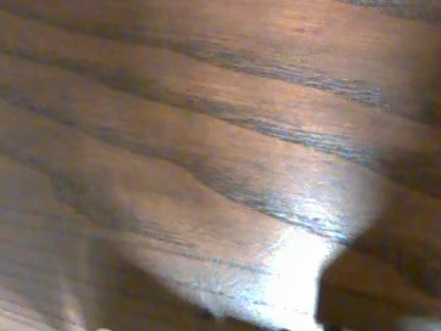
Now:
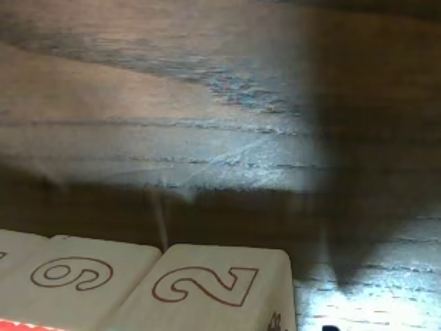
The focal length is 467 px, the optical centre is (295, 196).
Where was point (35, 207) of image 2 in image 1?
out of view
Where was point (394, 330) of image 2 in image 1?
out of view
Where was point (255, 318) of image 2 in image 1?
out of view
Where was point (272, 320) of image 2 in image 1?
out of view
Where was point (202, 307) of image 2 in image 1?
out of view
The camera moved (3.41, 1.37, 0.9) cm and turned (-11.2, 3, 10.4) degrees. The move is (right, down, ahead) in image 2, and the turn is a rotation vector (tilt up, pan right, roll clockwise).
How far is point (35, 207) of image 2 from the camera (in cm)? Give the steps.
In image 1: out of view, so can't triangulate
Depth by eye: about 11.3 cm
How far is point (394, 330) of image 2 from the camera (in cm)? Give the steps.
In image 1: out of view, so can't triangulate
Depth by eye: about 10.8 cm
